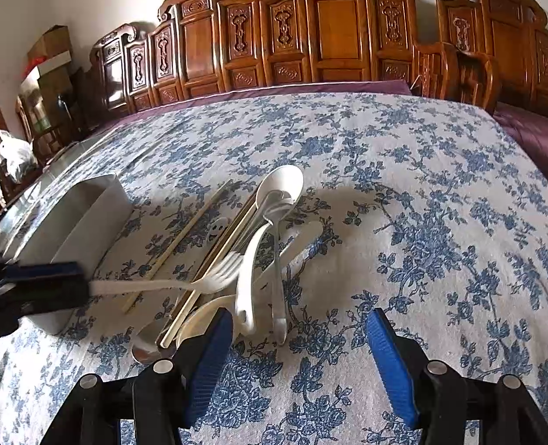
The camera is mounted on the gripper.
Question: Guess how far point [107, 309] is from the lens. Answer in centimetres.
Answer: Roughly 21.1 centimetres

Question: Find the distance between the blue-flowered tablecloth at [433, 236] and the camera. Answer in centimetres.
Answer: Roughly 20.6 centimetres

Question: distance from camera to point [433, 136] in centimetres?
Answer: Roughly 34.4 centimetres

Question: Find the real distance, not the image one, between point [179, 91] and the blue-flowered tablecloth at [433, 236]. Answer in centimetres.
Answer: Roughly 149.7 centimetres

